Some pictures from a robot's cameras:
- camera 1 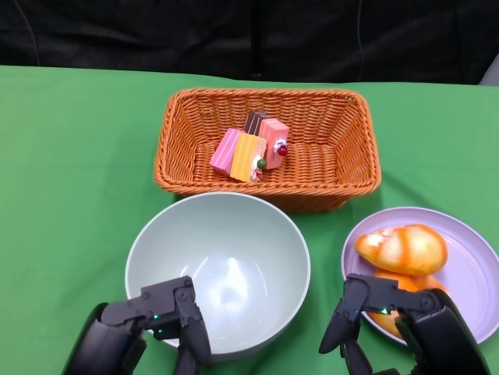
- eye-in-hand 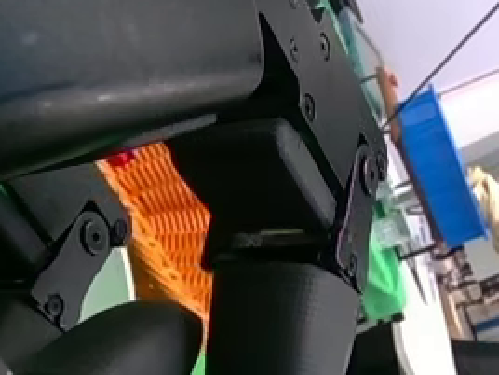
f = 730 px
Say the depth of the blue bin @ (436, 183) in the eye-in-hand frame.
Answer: 117.8 cm
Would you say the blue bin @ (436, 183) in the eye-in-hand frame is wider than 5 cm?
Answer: Yes
